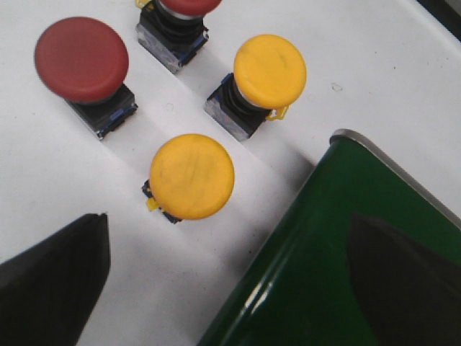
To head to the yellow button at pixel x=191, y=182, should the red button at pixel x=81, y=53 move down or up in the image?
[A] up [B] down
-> B
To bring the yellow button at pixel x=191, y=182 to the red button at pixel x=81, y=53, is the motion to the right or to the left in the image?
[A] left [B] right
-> A
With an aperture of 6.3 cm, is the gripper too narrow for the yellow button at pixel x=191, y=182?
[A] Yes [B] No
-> B
